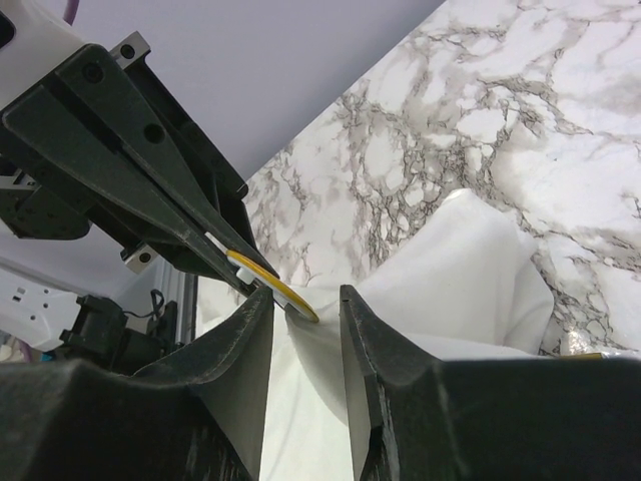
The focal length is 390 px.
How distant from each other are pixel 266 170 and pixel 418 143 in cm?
30.0

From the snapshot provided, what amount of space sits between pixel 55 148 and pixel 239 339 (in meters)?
0.12

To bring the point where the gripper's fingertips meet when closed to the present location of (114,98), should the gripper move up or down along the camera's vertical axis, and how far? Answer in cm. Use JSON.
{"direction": "up", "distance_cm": 8.0}

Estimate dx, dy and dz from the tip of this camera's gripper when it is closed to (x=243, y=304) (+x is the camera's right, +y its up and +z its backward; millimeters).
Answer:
(-19, 0, 26)

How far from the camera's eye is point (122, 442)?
4.3cm

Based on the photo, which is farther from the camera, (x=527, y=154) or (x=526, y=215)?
(x=527, y=154)

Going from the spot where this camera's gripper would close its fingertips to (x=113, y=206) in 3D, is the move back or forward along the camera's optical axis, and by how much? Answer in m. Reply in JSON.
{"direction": "forward", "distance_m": 0.037}

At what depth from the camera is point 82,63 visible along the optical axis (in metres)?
0.16

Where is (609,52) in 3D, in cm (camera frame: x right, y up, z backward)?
(25.1, 16.7, -34.1)

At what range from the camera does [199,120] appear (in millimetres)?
642

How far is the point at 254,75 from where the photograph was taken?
0.61 meters

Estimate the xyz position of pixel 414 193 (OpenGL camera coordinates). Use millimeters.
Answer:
(95, 51, -412)

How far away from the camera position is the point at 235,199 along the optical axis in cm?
22.2

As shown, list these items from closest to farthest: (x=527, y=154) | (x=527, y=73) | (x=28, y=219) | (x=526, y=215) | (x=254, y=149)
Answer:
1. (x=28, y=219)
2. (x=526, y=215)
3. (x=527, y=154)
4. (x=527, y=73)
5. (x=254, y=149)

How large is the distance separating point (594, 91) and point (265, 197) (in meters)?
0.44

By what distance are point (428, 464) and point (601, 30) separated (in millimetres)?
457

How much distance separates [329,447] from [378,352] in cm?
28.4

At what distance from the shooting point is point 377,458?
0.07 m

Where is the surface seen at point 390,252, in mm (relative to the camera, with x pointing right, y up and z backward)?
(67, -9, -395)

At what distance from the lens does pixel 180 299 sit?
637 millimetres

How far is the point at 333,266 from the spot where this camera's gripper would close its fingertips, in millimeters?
291

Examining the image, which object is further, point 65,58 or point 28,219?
point 28,219

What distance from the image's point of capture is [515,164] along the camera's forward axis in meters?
0.35

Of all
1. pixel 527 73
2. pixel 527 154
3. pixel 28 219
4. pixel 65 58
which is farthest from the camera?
pixel 527 73

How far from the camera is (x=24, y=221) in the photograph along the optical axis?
27.9cm

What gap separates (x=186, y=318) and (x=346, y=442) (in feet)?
1.20

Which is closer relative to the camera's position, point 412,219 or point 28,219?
point 28,219
